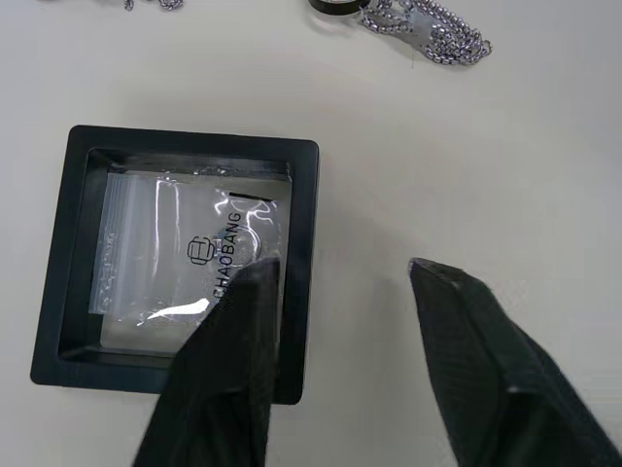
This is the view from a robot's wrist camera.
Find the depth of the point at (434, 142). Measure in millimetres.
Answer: Roughly 121 mm
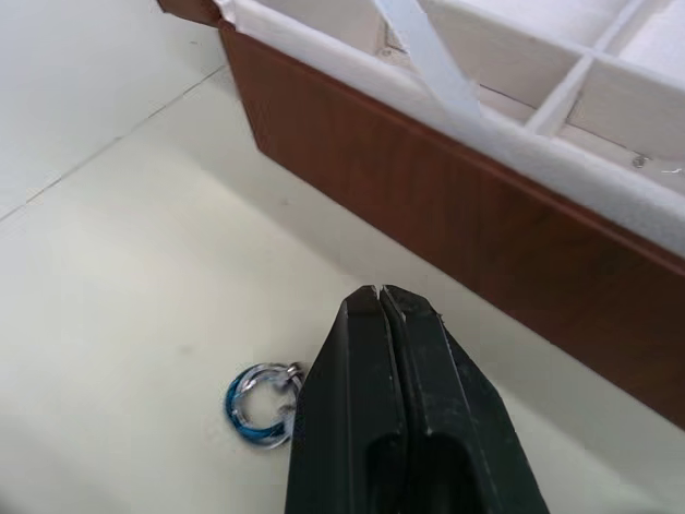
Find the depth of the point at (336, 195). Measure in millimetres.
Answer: Roughly 148 mm
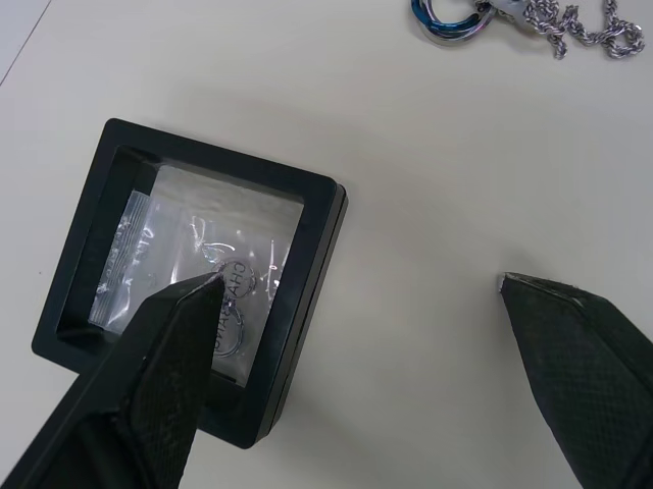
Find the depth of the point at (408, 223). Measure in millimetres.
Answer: Roughly 108 mm
